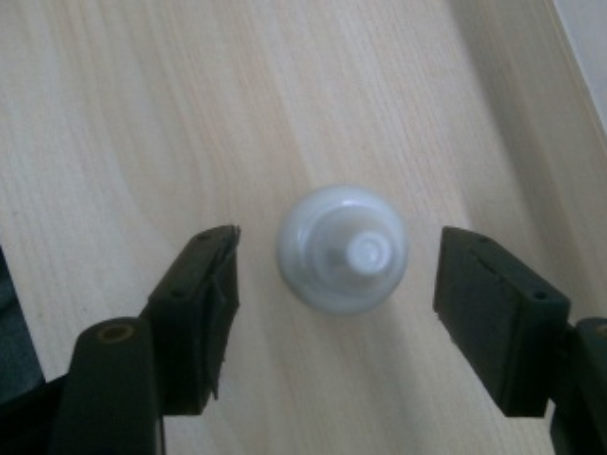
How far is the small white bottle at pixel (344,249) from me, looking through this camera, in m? 0.142 m
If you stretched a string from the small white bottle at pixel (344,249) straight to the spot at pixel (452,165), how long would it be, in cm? 4.7 cm
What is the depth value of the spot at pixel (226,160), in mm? 142 mm
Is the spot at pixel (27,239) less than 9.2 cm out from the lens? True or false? False
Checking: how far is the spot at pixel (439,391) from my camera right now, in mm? 142 mm
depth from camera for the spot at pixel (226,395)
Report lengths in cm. 14.1 cm
